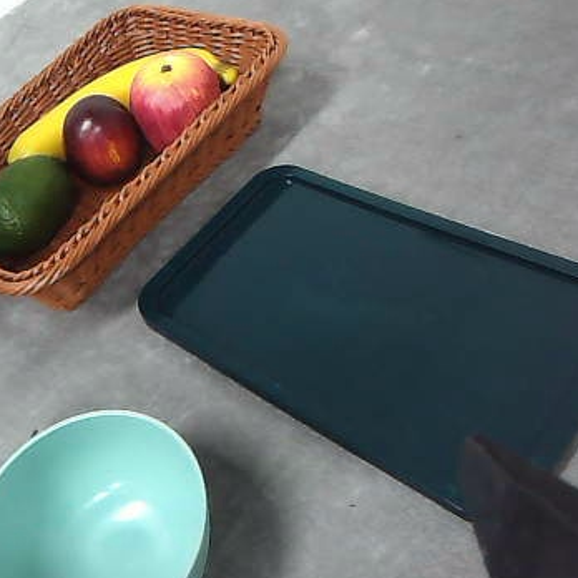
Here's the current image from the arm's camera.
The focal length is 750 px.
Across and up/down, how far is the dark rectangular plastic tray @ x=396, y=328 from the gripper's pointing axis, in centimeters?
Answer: right: 12.1; down: 11.0
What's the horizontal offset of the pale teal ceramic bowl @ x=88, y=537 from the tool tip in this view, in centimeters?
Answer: left: 5.2
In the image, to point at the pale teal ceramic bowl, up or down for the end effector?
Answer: down
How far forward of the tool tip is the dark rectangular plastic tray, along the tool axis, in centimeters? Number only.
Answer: 29.0
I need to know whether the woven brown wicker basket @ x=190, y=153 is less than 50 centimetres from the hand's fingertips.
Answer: Yes.
